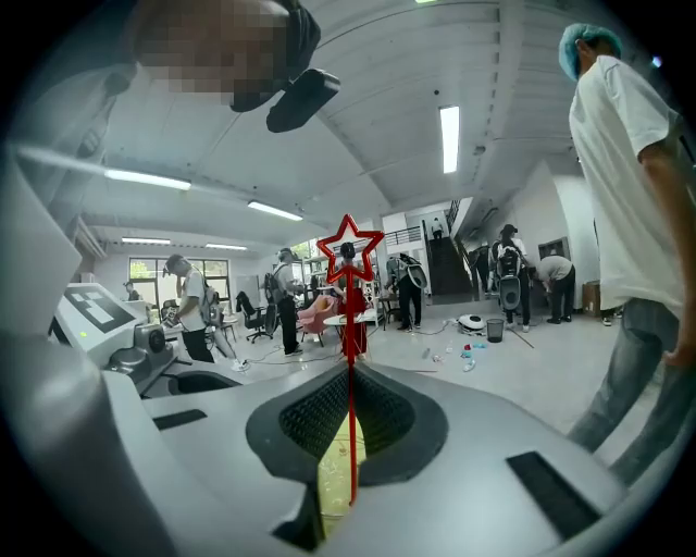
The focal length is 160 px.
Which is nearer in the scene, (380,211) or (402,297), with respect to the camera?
(402,297)

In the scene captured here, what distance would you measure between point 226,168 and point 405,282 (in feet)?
12.124

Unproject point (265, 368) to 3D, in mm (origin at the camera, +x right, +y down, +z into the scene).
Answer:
(-1273, 1335, 2136)

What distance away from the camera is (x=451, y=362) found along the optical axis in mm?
1671

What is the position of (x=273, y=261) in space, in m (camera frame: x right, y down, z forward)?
(-3.167, -0.736, 6.363)

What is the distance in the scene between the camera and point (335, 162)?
7.779 ft

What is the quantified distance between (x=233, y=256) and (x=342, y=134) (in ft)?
19.220

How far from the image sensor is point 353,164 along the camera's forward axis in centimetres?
243.1

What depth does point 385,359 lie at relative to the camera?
2.095m

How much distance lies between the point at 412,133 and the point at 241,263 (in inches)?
259.58

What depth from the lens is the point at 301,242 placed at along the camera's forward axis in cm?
548.6

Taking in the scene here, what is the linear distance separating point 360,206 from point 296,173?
195.5 centimetres

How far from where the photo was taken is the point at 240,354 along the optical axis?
2.660 m

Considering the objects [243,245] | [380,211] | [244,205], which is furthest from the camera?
[243,245]

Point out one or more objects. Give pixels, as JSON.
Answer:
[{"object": "red star stick", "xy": [351, 359]}]

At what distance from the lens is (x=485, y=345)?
1.826 metres

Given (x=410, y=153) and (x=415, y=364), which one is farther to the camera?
(x=410, y=153)

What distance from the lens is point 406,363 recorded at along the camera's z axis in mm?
1885
